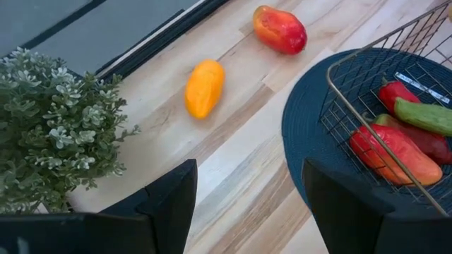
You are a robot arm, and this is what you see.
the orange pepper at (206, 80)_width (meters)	0.06
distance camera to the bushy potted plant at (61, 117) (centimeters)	22
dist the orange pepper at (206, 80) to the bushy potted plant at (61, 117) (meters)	0.21
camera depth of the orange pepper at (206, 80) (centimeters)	38
